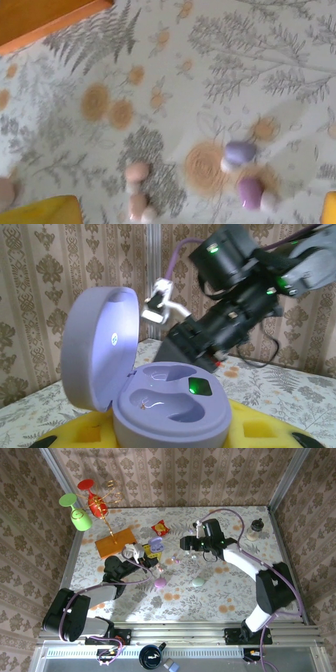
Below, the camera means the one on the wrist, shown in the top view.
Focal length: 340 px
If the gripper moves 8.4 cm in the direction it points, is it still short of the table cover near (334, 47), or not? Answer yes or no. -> yes
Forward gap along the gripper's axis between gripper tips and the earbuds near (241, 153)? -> 4.8 in
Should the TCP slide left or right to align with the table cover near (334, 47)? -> right
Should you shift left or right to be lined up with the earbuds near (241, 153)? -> right
